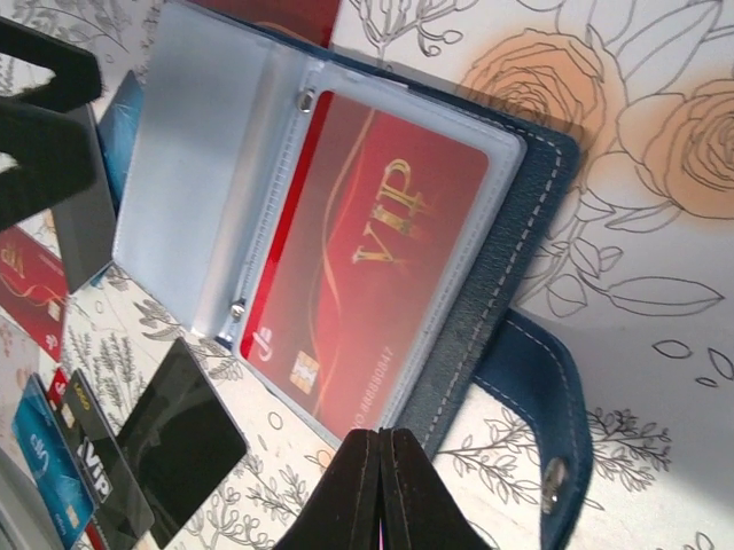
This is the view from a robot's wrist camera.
[INFO] point 396,77 range from camera: 13.1 cm
[INFO] point 680,93 distance to camera: 9.5 cm
[INFO] point 158,267 depth value: 17.3 cm
[INFO] point 158,267–point 332,383 distance: 7.9 cm
[INFO] point 332,383 range from camera: 13.8 cm
